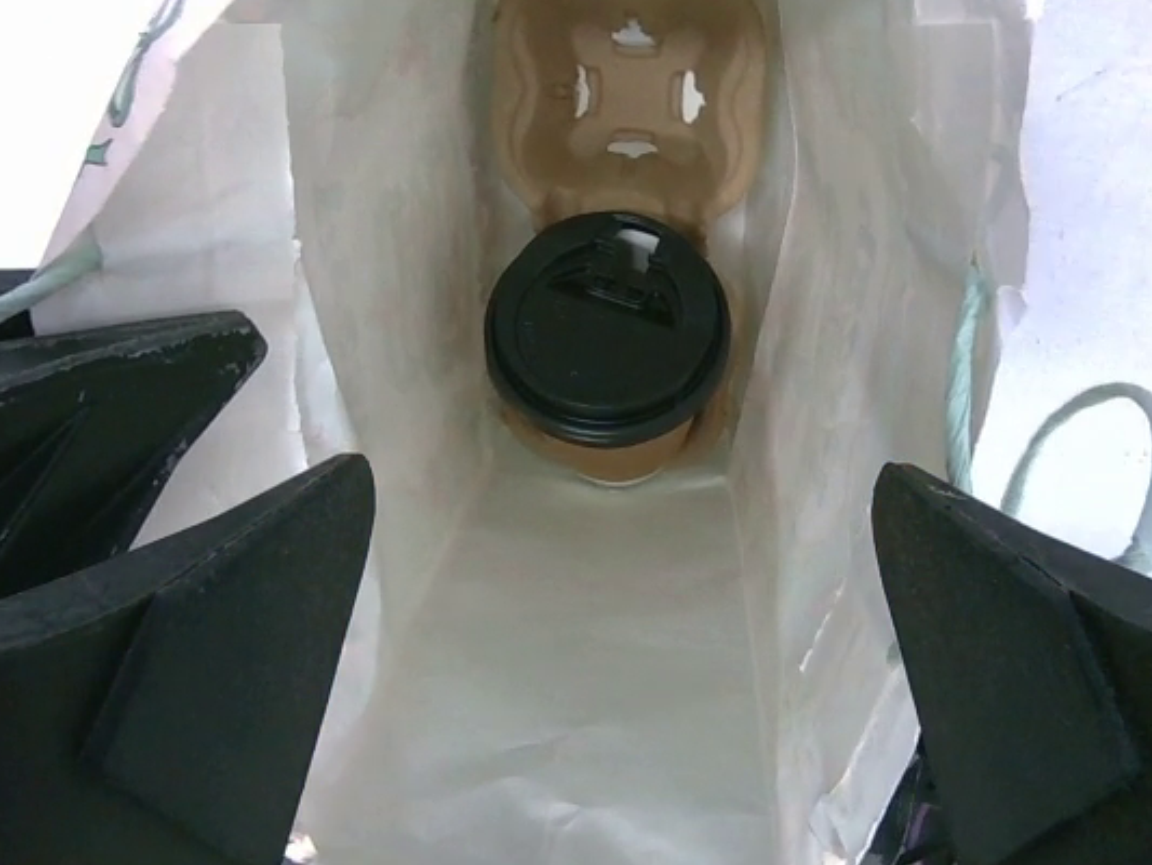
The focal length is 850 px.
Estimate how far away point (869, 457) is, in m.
0.190
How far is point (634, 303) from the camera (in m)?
0.305
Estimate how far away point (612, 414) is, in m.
0.288
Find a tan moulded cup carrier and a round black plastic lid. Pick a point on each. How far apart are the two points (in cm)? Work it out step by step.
Tan moulded cup carrier: pixel (627, 98), depth ≈ 36.7 cm
Round black plastic lid: pixel (608, 316), depth ≈ 30.1 cm
Difference in the image plane ≈ 9.8 cm
Depth difference = 36.7 - 30.1 = 6.6 cm
Straight-line distance = sqrt(difference in the image plane^2 + depth difference^2) = sqrt(9.8^2 + 6.6^2) = 11.8 cm
